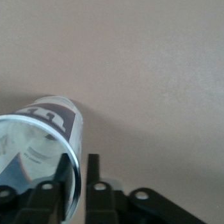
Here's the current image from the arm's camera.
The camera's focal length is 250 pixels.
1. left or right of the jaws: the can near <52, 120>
left
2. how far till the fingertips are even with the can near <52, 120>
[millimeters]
15
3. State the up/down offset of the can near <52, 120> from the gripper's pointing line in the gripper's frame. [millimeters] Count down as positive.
-35
